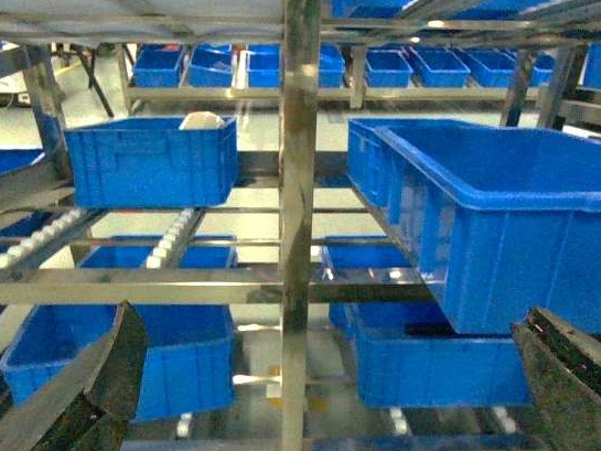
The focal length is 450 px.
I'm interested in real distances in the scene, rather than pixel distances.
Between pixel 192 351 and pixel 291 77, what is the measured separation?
597 mm

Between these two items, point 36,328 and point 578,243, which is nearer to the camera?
point 578,243

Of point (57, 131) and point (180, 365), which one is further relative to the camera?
point (57, 131)

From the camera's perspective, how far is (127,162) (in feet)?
2.96

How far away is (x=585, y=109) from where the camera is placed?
1.14 meters

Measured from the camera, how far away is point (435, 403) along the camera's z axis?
96.1 cm

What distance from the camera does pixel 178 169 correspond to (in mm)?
917

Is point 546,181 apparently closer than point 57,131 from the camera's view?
Yes

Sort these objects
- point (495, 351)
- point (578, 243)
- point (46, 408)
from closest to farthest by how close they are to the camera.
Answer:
1. point (46, 408)
2. point (578, 243)
3. point (495, 351)

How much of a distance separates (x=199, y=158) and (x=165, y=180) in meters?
0.08

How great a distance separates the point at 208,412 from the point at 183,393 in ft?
1.24

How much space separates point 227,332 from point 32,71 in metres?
0.84

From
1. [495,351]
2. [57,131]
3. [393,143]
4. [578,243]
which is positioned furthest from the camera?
[57,131]

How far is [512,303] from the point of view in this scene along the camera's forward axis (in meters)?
0.50

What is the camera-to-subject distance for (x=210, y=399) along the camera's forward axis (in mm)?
932

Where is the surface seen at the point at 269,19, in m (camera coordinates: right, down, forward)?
(-0.050, -0.330, 0.713)

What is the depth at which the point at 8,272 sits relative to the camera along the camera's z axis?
66.4cm

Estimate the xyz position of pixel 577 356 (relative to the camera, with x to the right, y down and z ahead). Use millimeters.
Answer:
(51, 24, 82)

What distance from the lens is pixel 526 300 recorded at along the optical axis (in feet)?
1.63

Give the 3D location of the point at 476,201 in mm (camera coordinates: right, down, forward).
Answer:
(171, -24, 434)

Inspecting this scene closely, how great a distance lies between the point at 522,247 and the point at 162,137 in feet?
2.26

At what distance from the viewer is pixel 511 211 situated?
17.55 inches

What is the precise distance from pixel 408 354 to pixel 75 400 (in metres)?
0.92
